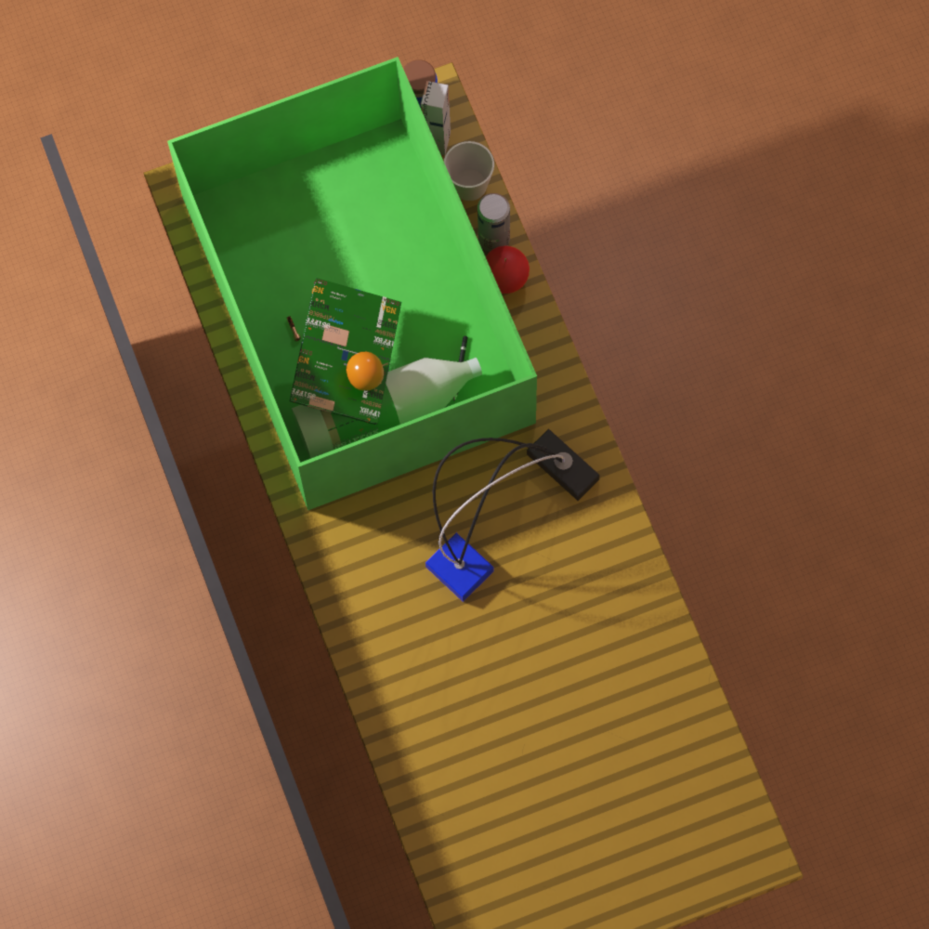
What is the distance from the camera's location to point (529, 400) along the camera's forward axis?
14.745 ft

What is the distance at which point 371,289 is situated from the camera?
15.380 ft

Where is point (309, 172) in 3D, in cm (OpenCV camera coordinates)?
(-26.2, -49.5, 475.8)

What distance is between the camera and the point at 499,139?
5565 millimetres

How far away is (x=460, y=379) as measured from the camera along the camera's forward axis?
14.990ft

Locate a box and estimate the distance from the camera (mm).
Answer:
[437,113], 4620 mm

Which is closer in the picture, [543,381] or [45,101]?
[543,381]

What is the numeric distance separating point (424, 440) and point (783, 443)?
110.4 centimetres

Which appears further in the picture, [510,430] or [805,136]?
[805,136]

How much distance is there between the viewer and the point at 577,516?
179.42 inches

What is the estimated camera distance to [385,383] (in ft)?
14.87

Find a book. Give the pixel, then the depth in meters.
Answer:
(335, 342), 4.526 meters

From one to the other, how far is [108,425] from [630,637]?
4.426 ft

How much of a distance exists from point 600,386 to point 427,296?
79.2cm

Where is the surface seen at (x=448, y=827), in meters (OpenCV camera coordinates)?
(-0.025, 0.567, 4.397)

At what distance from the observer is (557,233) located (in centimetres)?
549.8

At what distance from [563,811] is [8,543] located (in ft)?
4.66

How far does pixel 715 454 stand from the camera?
5.35 meters
